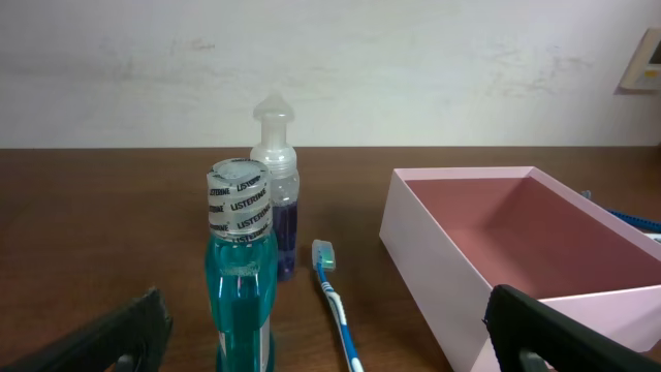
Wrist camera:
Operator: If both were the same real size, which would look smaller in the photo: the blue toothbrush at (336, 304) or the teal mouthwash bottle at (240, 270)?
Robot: The blue toothbrush.
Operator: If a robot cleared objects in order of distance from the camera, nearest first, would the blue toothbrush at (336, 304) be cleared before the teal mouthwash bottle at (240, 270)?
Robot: No.
